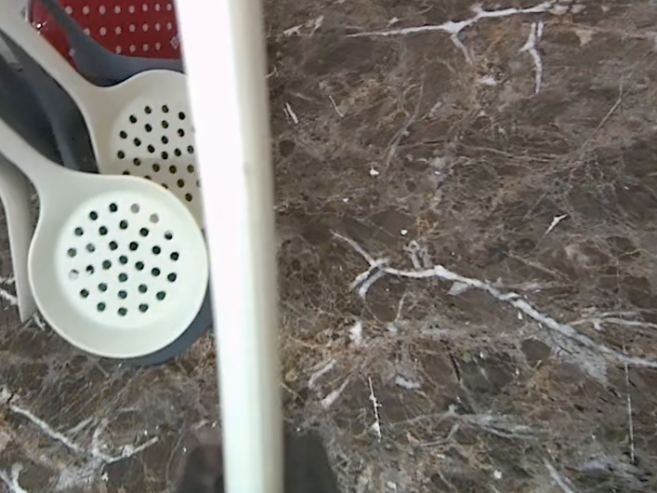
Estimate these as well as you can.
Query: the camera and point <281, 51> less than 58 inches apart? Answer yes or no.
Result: yes
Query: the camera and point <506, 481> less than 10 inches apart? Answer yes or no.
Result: no
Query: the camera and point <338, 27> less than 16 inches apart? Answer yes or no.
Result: no
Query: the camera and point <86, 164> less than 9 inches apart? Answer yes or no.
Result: no
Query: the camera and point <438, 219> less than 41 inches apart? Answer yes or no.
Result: yes
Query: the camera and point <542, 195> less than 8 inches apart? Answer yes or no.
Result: no
